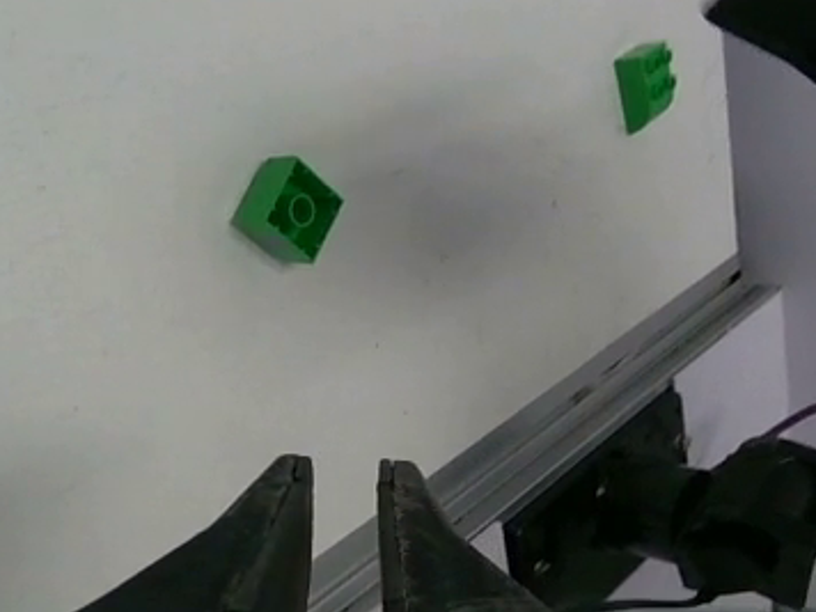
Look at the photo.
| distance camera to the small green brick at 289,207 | 36 centimeters. |
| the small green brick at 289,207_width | 4 centimeters. |
